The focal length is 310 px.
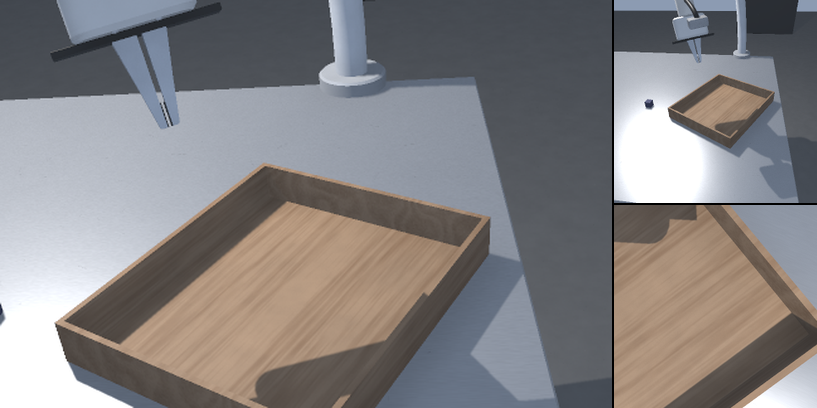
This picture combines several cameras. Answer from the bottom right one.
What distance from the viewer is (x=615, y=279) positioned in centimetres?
28.2

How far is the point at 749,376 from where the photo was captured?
29.2cm

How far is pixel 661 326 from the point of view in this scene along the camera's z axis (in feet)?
0.934

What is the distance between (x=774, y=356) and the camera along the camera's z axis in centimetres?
29.5

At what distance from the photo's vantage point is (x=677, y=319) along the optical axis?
0.942 feet

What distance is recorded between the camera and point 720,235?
296mm

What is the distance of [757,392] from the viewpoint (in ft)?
0.834
